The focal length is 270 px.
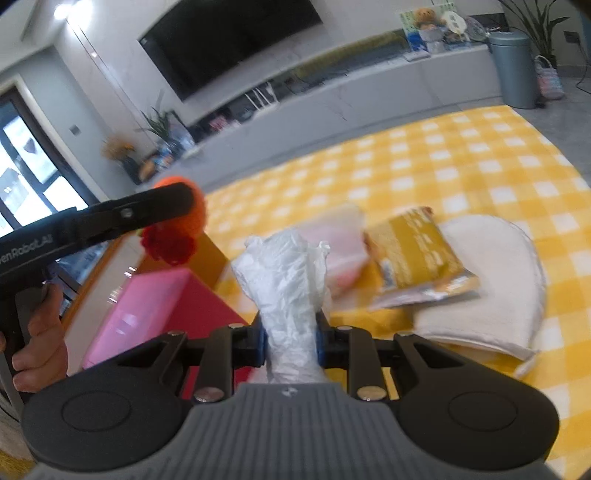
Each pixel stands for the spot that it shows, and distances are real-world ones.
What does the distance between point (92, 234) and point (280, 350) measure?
9.7 centimetres

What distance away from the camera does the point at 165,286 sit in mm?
212

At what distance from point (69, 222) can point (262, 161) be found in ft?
6.297

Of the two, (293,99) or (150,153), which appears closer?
(293,99)

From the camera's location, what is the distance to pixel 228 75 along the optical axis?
5.526ft

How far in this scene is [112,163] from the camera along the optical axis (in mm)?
2402

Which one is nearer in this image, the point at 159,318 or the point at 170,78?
the point at 159,318

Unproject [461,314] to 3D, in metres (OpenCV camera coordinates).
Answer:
(0.122, 0.047, 0.169)

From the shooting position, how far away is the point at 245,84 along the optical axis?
5.669 feet

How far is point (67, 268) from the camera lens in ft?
6.928

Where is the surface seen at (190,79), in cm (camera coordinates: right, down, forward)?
(-74.4, -124.4, 165.5)

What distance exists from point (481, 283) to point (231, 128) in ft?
6.537

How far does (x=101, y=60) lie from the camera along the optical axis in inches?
64.85

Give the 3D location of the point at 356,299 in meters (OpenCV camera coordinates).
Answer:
(0.061, 0.048, 0.255)

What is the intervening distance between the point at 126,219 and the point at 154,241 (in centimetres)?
3.0

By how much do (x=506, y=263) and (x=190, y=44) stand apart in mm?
2098

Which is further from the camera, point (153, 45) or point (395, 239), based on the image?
point (153, 45)

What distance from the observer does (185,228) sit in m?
0.153

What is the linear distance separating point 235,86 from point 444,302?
2058mm

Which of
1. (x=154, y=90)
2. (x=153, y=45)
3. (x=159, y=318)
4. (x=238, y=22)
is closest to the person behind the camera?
(x=159, y=318)

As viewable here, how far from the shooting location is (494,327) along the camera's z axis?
149 millimetres

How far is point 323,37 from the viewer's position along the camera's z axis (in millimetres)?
1356

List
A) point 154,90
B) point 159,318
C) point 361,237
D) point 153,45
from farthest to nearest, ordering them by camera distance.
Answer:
1. point 154,90
2. point 153,45
3. point 361,237
4. point 159,318
